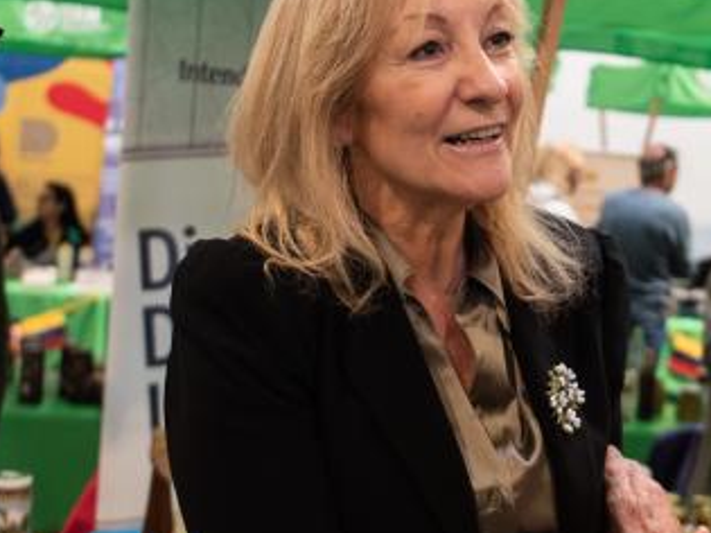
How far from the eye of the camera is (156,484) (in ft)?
9.16

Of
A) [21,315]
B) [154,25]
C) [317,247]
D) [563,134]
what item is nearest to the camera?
[317,247]

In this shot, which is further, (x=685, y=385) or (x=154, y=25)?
(x=685, y=385)

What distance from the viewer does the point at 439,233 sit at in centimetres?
170

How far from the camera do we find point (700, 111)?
920 centimetres

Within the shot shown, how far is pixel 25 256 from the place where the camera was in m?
8.76

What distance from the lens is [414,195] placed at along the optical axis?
65.5 inches

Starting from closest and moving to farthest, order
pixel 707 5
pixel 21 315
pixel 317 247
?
pixel 317 247 < pixel 707 5 < pixel 21 315

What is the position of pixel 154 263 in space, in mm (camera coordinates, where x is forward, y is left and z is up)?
(3369, 509, 10)

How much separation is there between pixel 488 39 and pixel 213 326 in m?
0.52

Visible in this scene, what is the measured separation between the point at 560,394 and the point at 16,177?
11801mm

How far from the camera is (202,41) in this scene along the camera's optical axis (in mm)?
3426

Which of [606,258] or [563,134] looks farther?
[563,134]

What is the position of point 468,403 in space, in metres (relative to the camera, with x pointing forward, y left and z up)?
(1.59, -0.14, -0.17)

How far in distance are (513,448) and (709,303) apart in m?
2.95

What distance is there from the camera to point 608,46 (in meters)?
6.64

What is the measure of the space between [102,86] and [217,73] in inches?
382

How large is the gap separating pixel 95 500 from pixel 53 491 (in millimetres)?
1396

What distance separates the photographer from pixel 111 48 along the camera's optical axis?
26.9 feet

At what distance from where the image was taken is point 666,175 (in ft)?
23.6

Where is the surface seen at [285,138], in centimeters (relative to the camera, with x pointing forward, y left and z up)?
(166, 9, 17)

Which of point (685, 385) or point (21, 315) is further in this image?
point (21, 315)

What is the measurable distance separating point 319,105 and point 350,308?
0.89 feet
